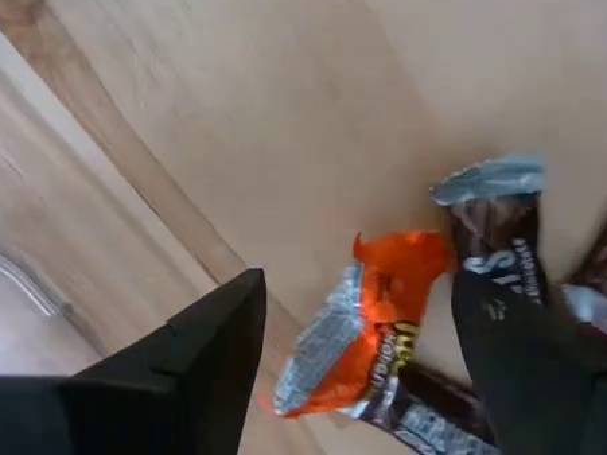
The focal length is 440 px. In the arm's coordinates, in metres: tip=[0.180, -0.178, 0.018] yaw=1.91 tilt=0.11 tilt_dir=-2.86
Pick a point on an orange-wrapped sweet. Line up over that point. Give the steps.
Orange-wrapped sweet: pixel (362, 326)
Spot straight below the gripper: (360, 274)
Error right in the image ≈ 0.001 m
Error up in the image ≈ -0.015 m
Image right, in the arm's axes = (cos(yaw), sin(yaw)) = (cos(1.91), sin(1.91)) = (-0.333, 0.943)
Image up, in the arm's axes = (-sin(yaw), cos(yaw)) = (-0.943, -0.333)
Move = error right × image right + error up × image up = 0.001 × (-0.333, 0.943) + (-0.015) × (-0.943, -0.333) = (0.014, 0.006) m
Goal = tip + move = (0.180, -0.178) + (0.014, 0.006) = (0.194, -0.172) m
Distance to move = √(0.014² + 0.006²) = 0.015 m
Lined up already (within 0.02 m)? 0.015 < 0.02, so yes
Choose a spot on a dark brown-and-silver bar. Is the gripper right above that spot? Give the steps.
Dark brown-and-silver bar: pixel (497, 241)
Spot straight below the gripper: (360, 274)
Error right in the image ≈ 0.041 m
Error up in the image ≈ 0.007 m
Image right, in the arm's axes = (cos(yaw), sin(yaw)) = (cos(1.91), sin(1.91)) = (-0.333, 0.943)
Image up, in the arm's axes = (-sin(yaw), cos(yaw)) = (-0.943, -0.333)
Move = error right × image right + error up × image up = 0.041 × (-0.333, 0.943) + 0.007 × (-0.943, -0.333) = (-0.020, 0.036) m
Goal = tip + move = (0.180, -0.178) + (-0.020, 0.036) = (0.160, -0.142) m
Distance to move = √((-0.020)² + 0.036²) = 0.041 m
Lined up (within 0.02 m)? 0.041 ≥ 0.02, so no
